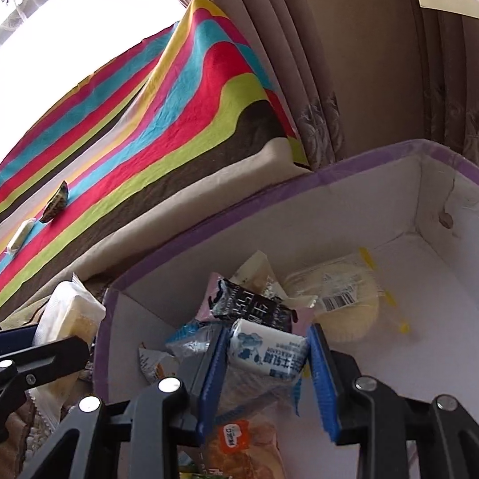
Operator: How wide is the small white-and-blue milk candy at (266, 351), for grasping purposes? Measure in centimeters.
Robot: 2.0 centimeters
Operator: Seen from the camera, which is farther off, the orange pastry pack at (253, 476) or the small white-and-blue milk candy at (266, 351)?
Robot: The orange pastry pack
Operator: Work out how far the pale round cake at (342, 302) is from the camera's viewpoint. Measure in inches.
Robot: 8.2 inches
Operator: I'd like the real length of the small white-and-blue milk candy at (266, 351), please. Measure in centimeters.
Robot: 3.3 centimeters
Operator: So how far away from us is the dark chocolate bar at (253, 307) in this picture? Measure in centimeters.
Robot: 18.6 centimeters
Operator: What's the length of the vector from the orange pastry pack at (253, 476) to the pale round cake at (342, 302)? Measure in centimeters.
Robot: 14.9 centimeters
